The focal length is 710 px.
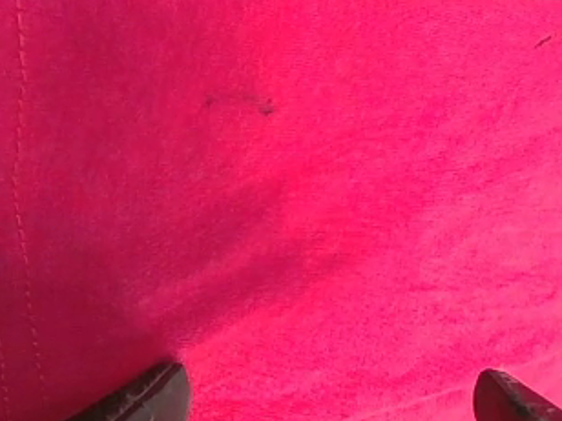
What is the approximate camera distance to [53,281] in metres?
0.128

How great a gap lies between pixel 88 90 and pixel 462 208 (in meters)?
0.104

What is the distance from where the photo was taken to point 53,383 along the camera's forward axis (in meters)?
0.132

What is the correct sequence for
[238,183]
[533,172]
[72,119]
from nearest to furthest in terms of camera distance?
[72,119] → [238,183] → [533,172]

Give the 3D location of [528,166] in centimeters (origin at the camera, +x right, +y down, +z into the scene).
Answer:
(6.9, -1.2, 19.6)

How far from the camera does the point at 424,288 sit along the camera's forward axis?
185mm

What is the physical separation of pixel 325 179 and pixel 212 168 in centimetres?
2.9

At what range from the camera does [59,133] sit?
12.1 cm

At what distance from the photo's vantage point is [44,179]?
12.2cm

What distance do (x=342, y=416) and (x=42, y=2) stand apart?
121mm

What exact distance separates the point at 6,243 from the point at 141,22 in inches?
1.69

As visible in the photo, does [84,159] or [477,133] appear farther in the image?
[477,133]

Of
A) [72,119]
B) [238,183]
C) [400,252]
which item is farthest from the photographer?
[400,252]

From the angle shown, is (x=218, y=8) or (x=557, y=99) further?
(x=557, y=99)

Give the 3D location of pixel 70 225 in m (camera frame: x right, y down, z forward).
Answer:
(-0.036, 0.003, 0.127)

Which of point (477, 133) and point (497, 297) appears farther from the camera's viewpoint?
point (497, 297)

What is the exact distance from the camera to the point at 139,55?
4.90 inches

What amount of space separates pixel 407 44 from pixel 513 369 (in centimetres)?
11.8

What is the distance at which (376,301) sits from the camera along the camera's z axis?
0.577ft

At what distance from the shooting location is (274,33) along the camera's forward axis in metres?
0.138

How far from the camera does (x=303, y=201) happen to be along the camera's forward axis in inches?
6.10

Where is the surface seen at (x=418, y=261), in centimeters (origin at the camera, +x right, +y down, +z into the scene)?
(3.6, 1.3, 18.1)
